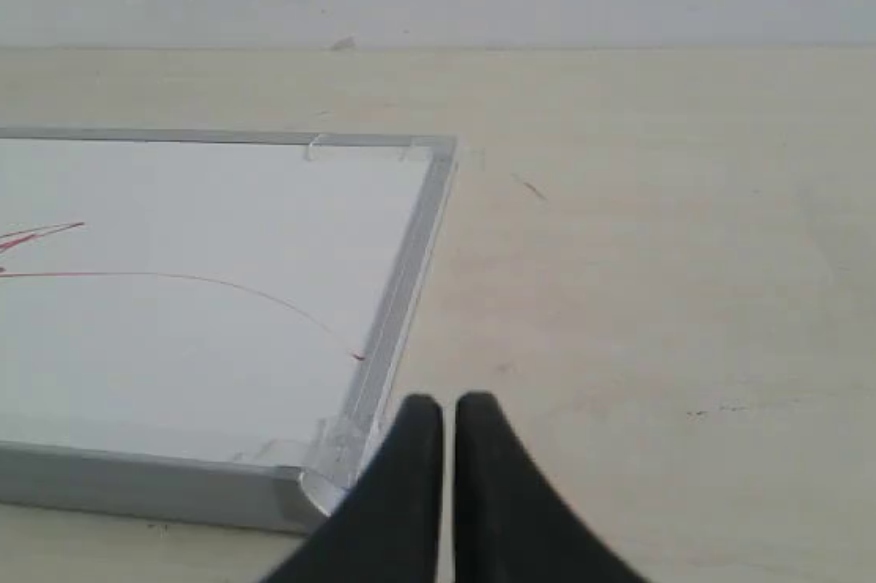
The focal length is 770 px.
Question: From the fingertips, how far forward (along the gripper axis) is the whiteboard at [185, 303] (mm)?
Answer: 264 millimeters

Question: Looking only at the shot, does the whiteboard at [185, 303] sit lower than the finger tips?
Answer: no

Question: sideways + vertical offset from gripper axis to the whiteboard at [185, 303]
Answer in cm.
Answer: 13.6 centimeters left, 9.8 centimeters down

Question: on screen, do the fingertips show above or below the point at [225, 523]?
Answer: above

